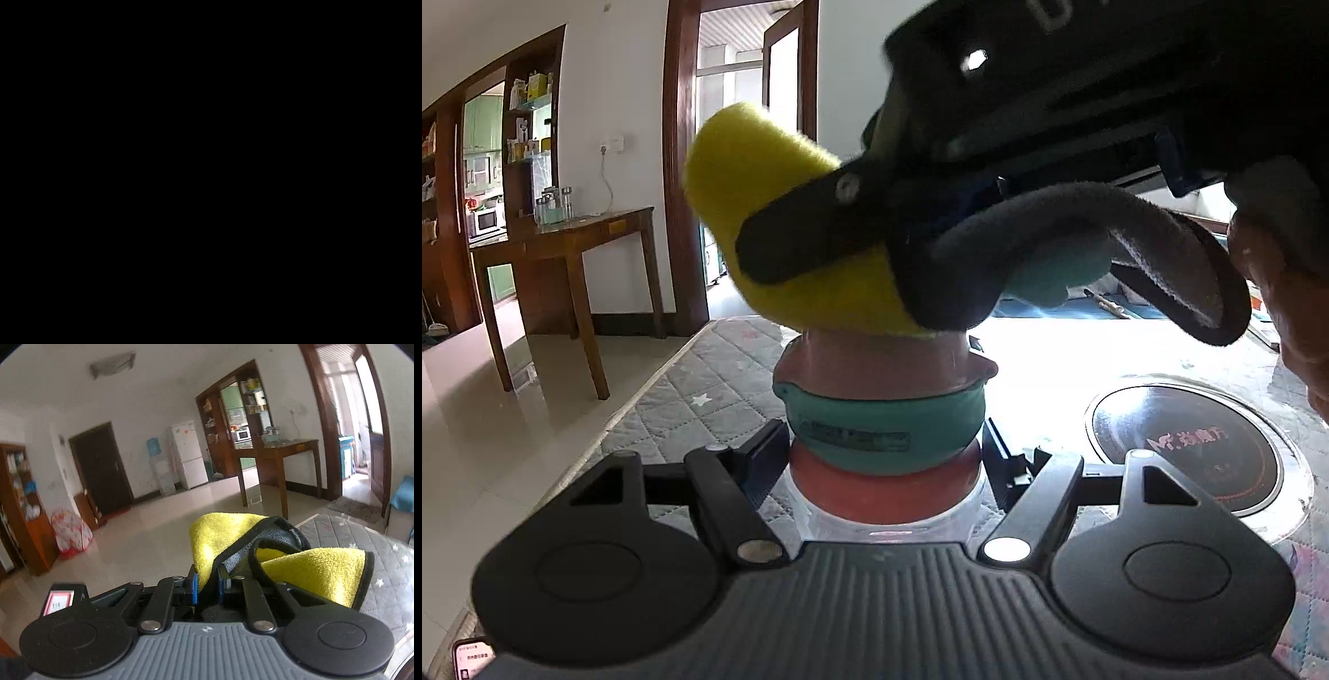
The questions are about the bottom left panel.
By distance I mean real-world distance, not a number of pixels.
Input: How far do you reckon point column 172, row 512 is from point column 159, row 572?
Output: 156 cm.
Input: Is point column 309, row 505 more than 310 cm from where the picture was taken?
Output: No.
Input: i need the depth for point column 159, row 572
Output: 176 cm.
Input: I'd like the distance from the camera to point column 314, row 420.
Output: 184 cm.
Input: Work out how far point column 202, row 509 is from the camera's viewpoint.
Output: 293 cm.
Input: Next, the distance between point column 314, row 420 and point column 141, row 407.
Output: 335 cm.
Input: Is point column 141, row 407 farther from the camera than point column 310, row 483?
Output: Yes.
